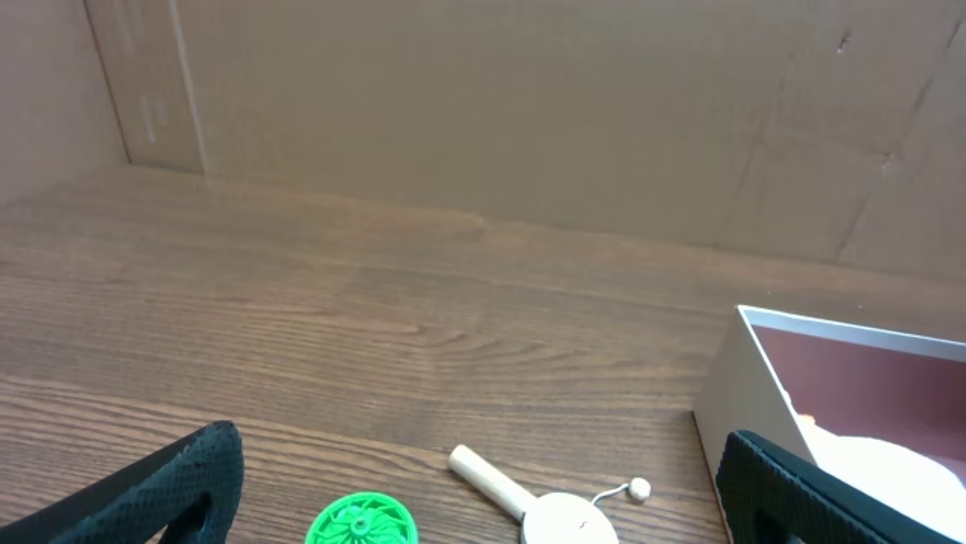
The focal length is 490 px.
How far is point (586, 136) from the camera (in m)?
0.560
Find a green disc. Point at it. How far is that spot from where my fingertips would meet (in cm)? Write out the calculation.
Where the fingertips would meet: at (479, 447), depth: about 9.5 cm
Green disc: at (367, 519), depth: about 23.3 cm
Forward = object depth - fingertip depth = 23.3 - 9.5 = 13.8 cm
Right of the fingertips: about -5.5 cm
Down from the fingertips: about 8.3 cm
Distance = sqrt(forward^2 + right^2 + down^2) = sqrt(13.8^2 + (-5.5)^2 + 8.3^2) = 17.0 cm
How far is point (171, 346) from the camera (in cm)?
35.3
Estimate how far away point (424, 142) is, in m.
0.585
